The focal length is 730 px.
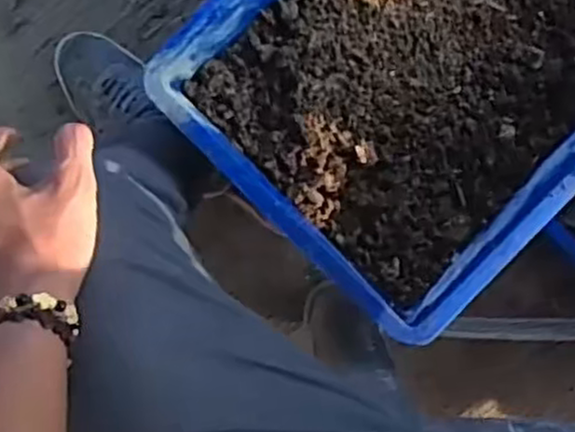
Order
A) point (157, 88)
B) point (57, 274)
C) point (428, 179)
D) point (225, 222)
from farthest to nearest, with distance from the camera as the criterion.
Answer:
point (225, 222), point (428, 179), point (157, 88), point (57, 274)

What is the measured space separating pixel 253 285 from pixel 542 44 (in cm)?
44.1

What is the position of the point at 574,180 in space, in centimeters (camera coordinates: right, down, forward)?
(23.9, -3.0, 59.8)

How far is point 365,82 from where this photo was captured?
2.284 feet

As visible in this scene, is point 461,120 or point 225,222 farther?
point 225,222

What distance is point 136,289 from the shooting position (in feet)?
1.391

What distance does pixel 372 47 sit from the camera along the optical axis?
701 millimetres

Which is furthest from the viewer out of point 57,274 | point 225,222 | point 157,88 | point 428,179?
point 225,222

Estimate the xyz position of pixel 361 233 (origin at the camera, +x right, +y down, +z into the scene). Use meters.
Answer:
(0.069, 0.016, 0.680)

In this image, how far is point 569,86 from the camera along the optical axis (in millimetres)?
715

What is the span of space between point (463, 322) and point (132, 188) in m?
0.400

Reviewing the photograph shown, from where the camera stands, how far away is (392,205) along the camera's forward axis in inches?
26.67

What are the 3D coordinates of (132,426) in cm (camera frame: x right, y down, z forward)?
(-8.4, 11.5, 40.4)

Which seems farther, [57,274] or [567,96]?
[567,96]

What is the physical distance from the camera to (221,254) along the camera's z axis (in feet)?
2.957

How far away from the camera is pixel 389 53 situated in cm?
70.2

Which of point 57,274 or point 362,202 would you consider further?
point 362,202

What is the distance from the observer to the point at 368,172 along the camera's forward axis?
2.220 ft

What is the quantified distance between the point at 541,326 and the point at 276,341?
16.12 inches

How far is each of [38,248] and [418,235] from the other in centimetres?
37.6

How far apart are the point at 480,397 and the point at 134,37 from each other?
2.076ft

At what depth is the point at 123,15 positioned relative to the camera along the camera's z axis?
92.6 cm

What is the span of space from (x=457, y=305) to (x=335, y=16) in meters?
0.298
